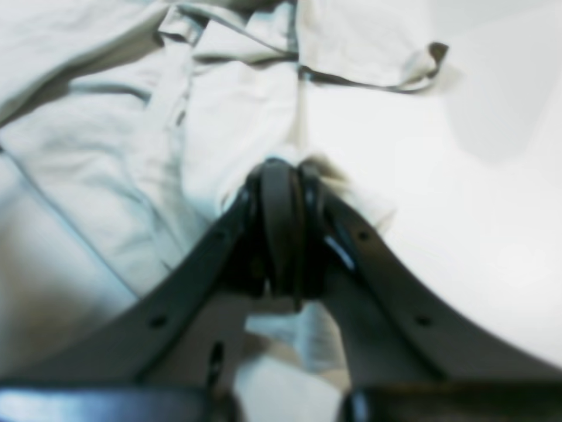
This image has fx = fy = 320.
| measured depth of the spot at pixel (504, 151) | 28.3 cm. |
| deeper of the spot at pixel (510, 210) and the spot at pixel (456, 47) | The spot at pixel (456, 47). |
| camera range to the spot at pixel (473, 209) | 26.8 cm. |
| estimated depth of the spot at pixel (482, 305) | 24.4 cm. |
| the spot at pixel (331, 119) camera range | 30.4 cm. |
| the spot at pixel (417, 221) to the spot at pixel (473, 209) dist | 5.0 cm. |
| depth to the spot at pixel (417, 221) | 27.0 cm. |
